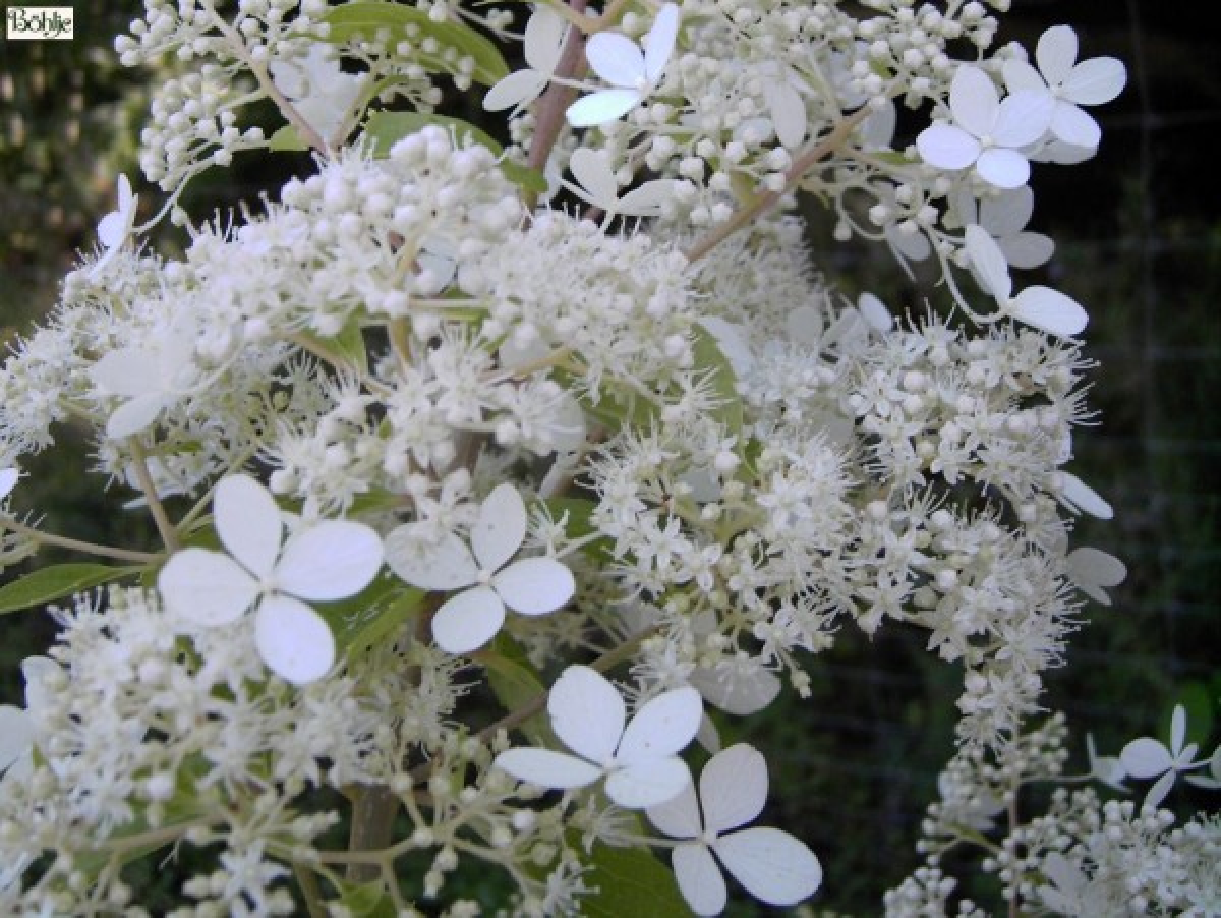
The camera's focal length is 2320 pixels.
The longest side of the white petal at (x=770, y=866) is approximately 18 mm.
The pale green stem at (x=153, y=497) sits 406 mm from the camera.
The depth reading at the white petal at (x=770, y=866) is 379 mm.
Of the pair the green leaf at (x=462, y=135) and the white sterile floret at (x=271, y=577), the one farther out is the green leaf.
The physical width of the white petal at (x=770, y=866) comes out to 11 mm.
